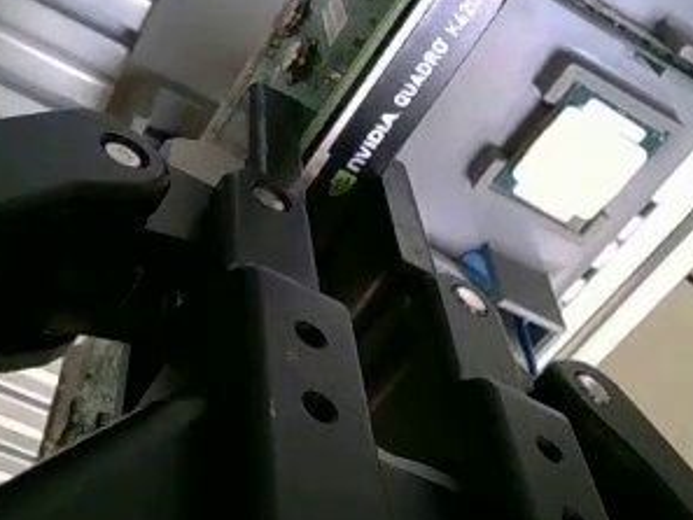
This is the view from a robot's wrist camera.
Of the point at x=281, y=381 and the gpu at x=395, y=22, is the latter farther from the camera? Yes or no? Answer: Yes.
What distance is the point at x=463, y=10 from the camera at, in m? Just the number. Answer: 0.127
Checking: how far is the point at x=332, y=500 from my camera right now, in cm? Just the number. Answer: 7.2
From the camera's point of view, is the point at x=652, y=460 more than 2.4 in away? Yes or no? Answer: Yes.
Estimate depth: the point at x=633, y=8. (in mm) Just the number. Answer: 344
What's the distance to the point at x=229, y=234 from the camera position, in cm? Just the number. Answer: 10.5
